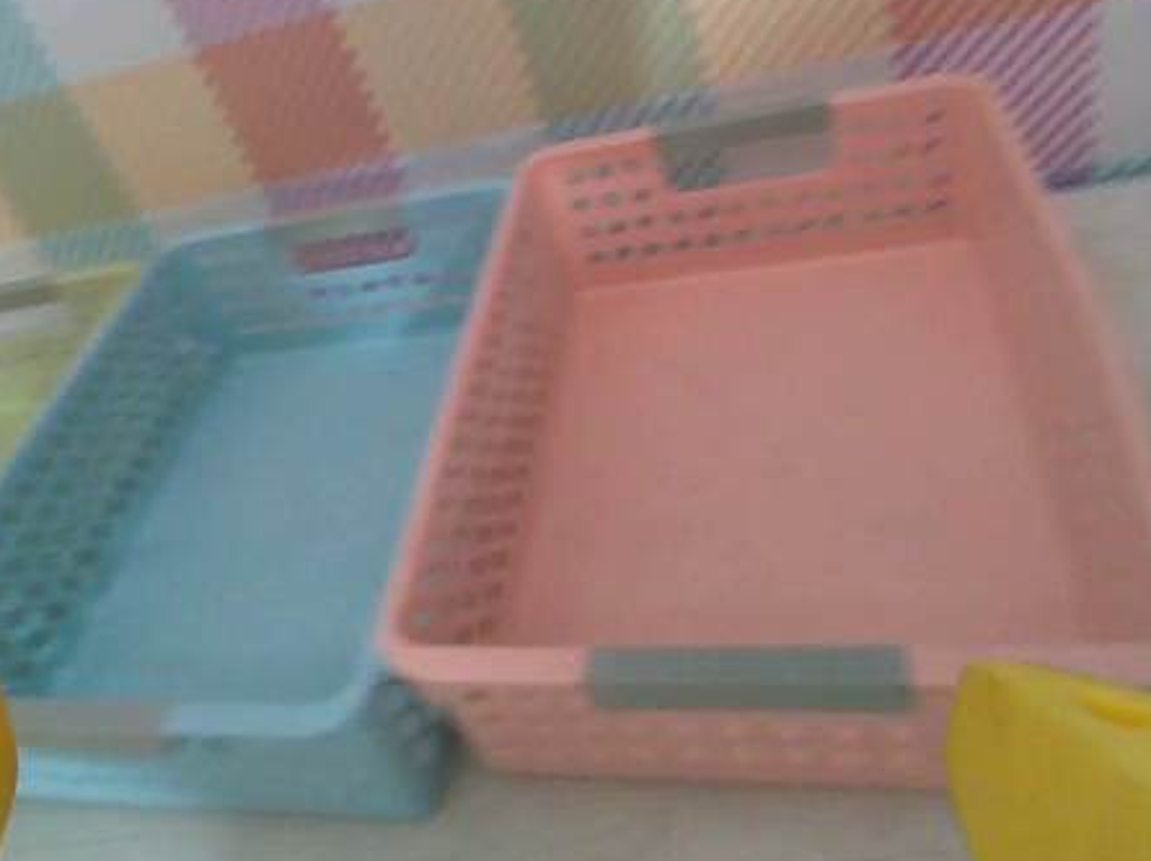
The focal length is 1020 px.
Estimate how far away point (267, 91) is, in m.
0.563
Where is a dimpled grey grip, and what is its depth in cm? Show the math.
Pixel: (847, 676)
Opposite edges: (588, 680), (909, 680)
Size in the image = 909 − 588 = 321 px
True size ≈ 7.8 cm
Depth = focal length × true size ÷ size in the image = 1020 × 7.8 ÷ 321 = 24.8 cm
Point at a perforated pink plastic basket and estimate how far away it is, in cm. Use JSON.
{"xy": [790, 448], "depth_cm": 41.1}
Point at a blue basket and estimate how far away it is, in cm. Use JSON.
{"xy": [169, 572], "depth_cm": 47.3}
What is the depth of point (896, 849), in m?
0.289
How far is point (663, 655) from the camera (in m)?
0.264
